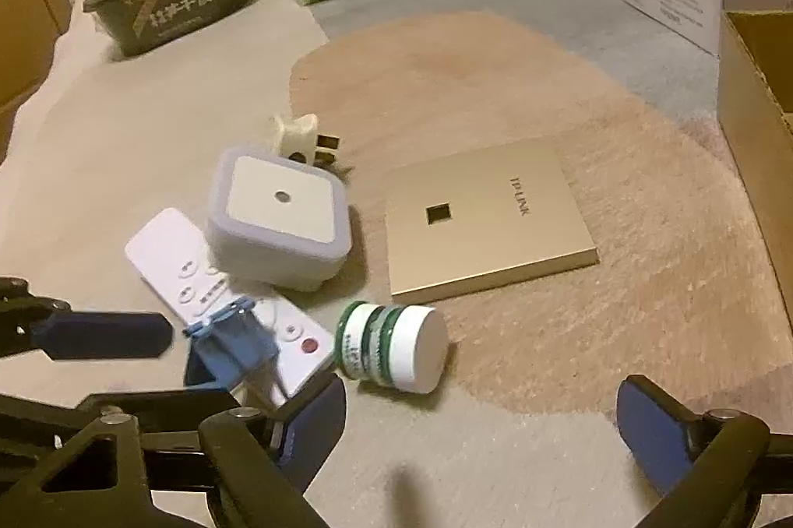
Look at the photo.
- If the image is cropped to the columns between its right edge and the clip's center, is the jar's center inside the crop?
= yes
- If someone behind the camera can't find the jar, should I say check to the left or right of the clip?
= right
